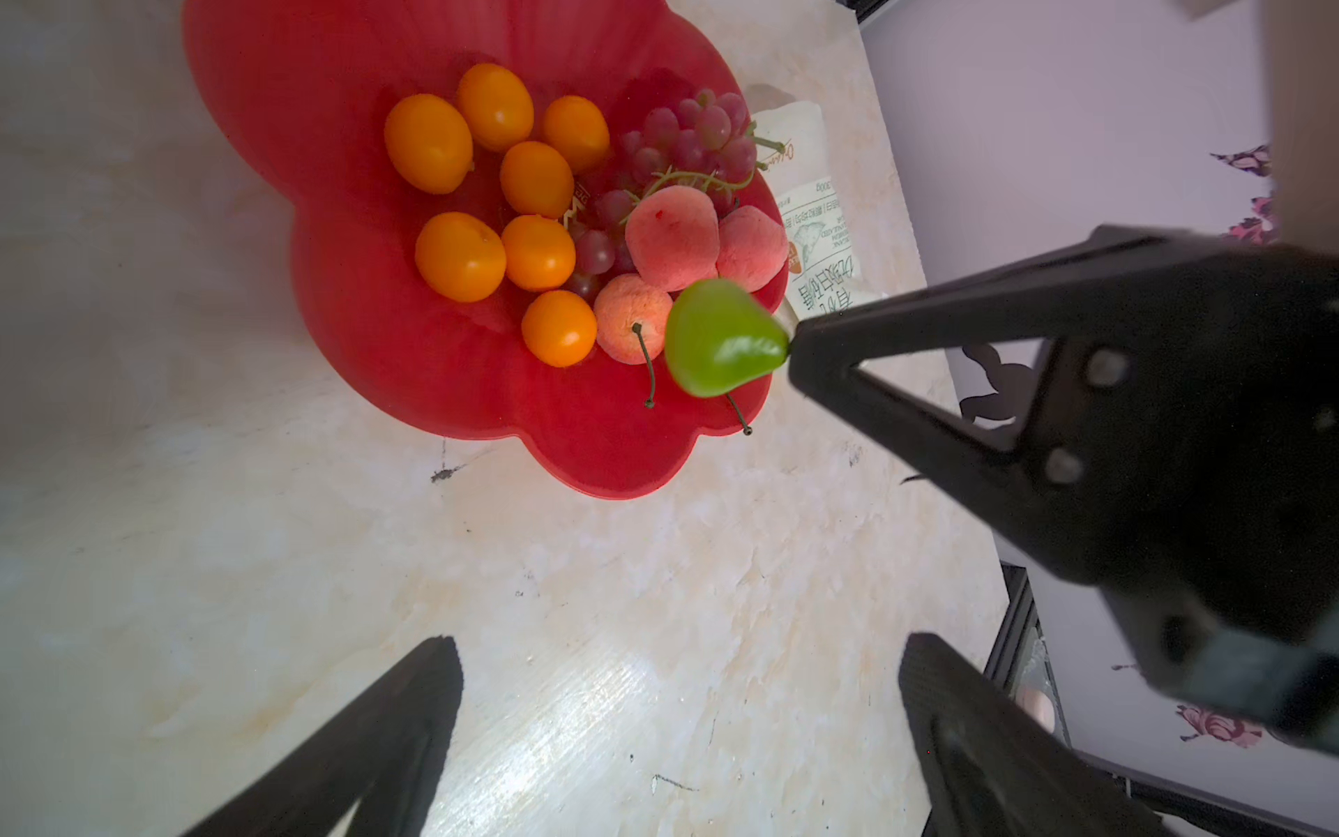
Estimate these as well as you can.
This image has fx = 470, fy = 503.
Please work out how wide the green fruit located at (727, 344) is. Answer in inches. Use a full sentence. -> To grasp the green fruit located at (727, 344), the gripper must open about 1.2 in.
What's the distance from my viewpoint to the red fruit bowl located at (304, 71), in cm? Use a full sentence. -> Seen from the camera, the red fruit bowl located at (304, 71) lies at a depth of 14.9 cm.
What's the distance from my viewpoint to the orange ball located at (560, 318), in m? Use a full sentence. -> Measured from the camera, the orange ball located at (560, 318) is 0.204 m away.
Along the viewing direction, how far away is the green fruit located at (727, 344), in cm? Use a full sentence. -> The distance from the camera to the green fruit located at (727, 344) is 12.4 cm.
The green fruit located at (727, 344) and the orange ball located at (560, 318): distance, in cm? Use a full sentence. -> The 3D distance between the green fruit located at (727, 344) and the orange ball located at (560, 318) comes to 10.5 cm.
